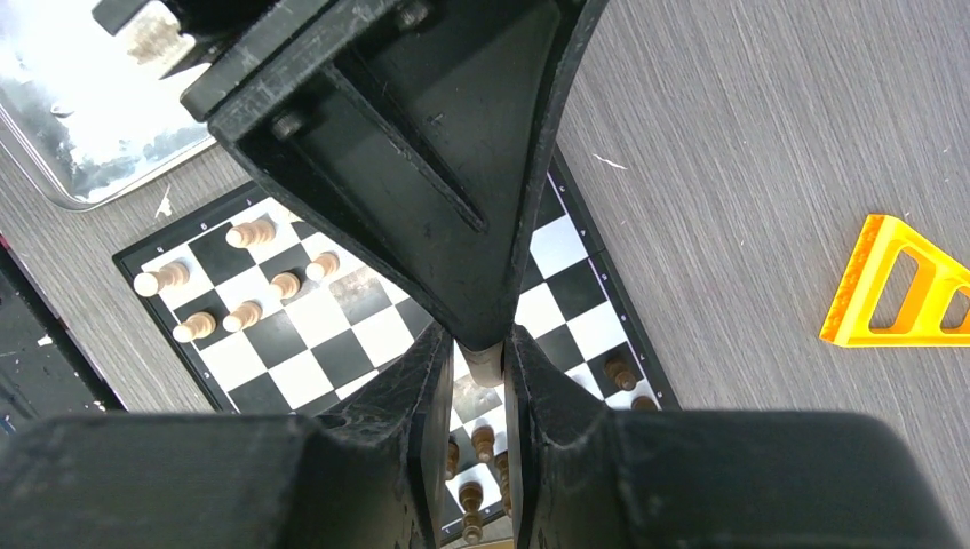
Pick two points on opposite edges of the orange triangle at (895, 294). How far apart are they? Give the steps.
True size ~ 9.4 cm
Endpoints: (895, 217), (895, 345)
Size in the image = 345 - 217 = 128 px
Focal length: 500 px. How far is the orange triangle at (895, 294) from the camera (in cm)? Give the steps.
Distance = focal length * true size / size in the image = 500 * 9.4 / 128 = 36.7 cm
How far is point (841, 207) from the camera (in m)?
0.349
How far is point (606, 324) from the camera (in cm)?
33.5
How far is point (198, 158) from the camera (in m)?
0.314
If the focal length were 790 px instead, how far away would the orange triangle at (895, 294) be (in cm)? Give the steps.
Distance = focal length * true size / size in the image = 790 * 9.4 / 128 = 58.0 cm
